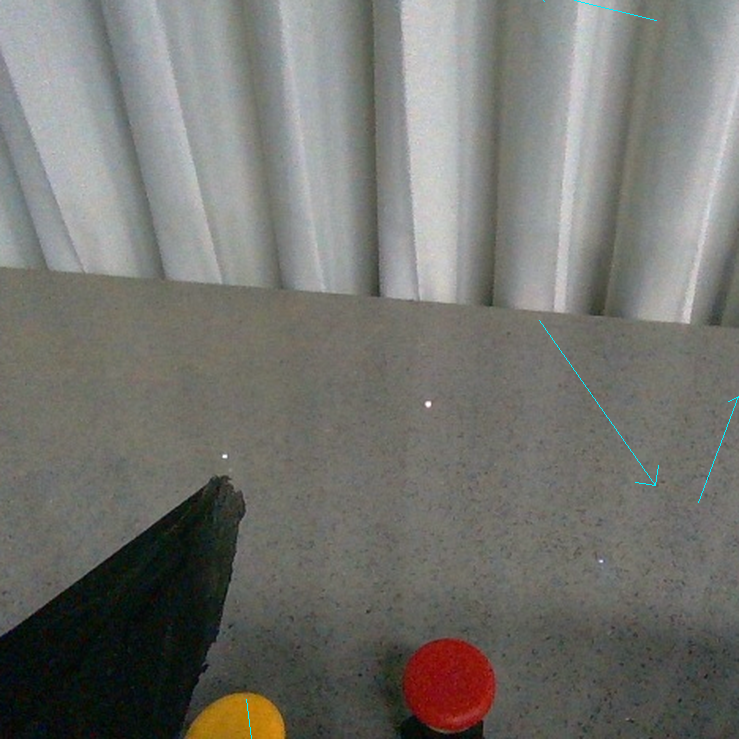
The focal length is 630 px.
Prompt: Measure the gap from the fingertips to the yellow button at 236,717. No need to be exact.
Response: Around 199 millimeters to the yellow button at 236,717.

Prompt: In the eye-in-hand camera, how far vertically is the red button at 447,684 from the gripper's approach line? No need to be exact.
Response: Shift 164 millimeters down to line up.

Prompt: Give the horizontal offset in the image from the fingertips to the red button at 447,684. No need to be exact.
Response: It's 2 millimeters to the left.

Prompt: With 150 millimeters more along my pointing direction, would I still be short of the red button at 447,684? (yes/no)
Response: No

